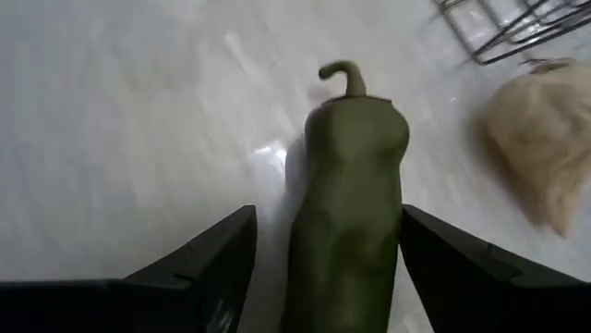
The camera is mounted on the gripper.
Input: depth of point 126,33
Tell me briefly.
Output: Point 126,33 appears at a camera distance of 5.1 in.
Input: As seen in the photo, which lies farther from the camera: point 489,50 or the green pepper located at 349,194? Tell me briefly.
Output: As for point 489,50 and the green pepper located at 349,194, the farther away is point 489,50.
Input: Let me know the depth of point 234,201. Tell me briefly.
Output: Relative to the camera, point 234,201 sits at a depth of 4.8 in.
